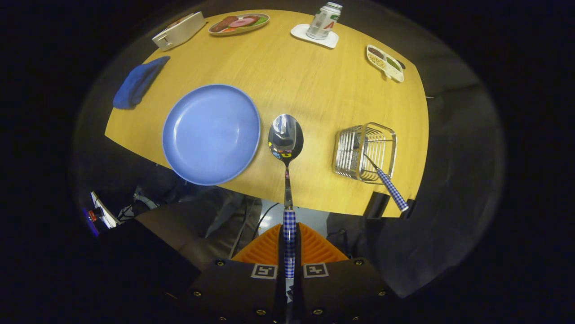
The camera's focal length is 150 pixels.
**Give the depth of the surface at (320, 176) relative to the camera.**
299 millimeters.

**Estimate the distance from the camera to the yellow wood-grain counter at (314, 90).**
274 millimeters.

**between the blue plate at (211, 133) and the spoon at (286, 142) which is further from camera**
The blue plate.

**Which has the lower depth value, the surface at (318, 187) or the fork at (387, 182)?**
The fork at (387, 182).

**I want to know how far the surface at (324, 171) is from the camera.**
299 millimeters.

